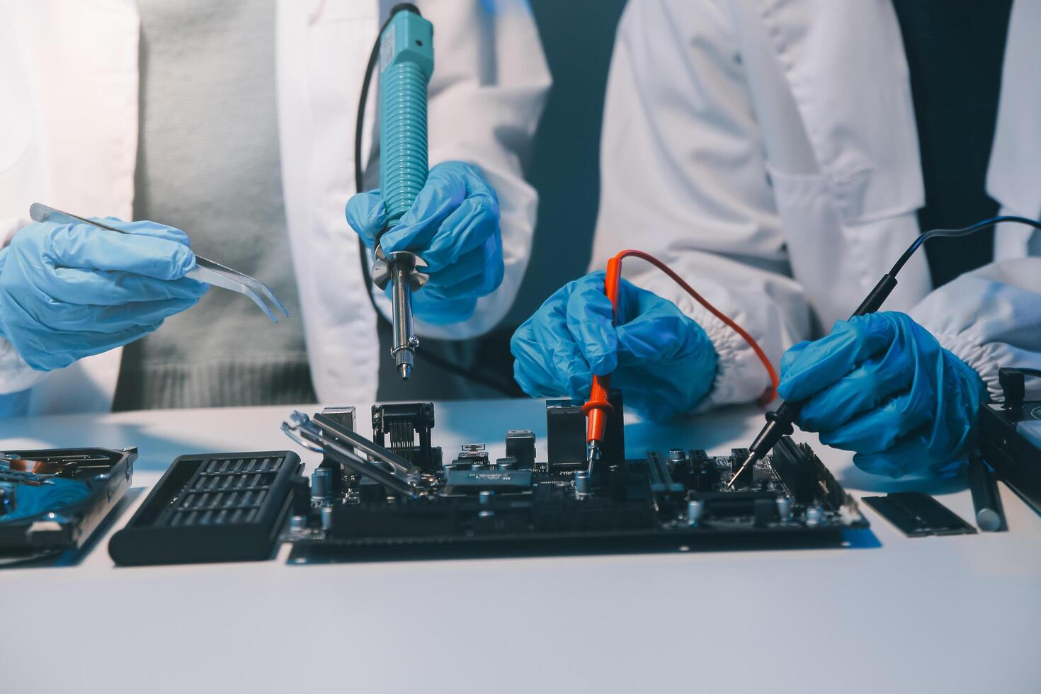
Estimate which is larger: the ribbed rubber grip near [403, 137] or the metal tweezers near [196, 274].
metal tweezers
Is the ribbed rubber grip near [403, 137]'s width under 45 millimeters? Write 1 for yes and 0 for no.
1
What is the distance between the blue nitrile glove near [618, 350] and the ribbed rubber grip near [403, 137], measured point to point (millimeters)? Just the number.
165
